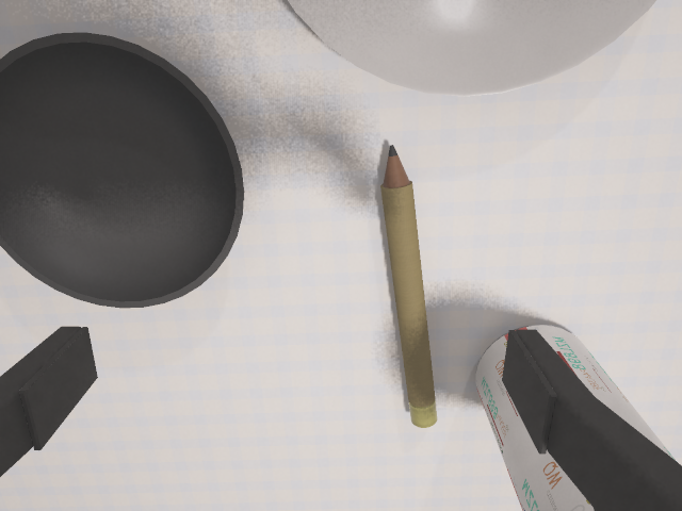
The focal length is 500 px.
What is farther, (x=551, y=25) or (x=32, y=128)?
(x=32, y=128)

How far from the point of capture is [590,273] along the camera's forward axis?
0.725ft

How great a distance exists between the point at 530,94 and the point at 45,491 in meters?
0.313

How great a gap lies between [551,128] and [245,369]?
173 mm

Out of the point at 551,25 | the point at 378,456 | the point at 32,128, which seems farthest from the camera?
the point at 378,456

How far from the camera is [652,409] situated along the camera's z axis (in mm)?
248

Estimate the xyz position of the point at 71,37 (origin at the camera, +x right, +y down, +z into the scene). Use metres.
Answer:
(-0.089, -0.072, 0.167)

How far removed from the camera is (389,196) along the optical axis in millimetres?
197

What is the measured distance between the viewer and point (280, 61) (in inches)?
7.49

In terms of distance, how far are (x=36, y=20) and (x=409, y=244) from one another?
0.538 feet

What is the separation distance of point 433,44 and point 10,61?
144 mm

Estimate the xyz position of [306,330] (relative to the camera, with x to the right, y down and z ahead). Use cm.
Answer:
(-1.6, 3.5, 23.4)

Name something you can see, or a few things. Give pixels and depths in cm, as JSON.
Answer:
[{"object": "marker", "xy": [408, 290], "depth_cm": 21.1}, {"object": "bowl", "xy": [113, 171], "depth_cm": 20.3}]

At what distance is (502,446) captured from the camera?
195 millimetres

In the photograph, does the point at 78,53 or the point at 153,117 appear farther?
the point at 153,117

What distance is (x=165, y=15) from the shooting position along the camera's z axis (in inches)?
7.28

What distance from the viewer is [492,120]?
0.647 feet

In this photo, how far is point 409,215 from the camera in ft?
0.656
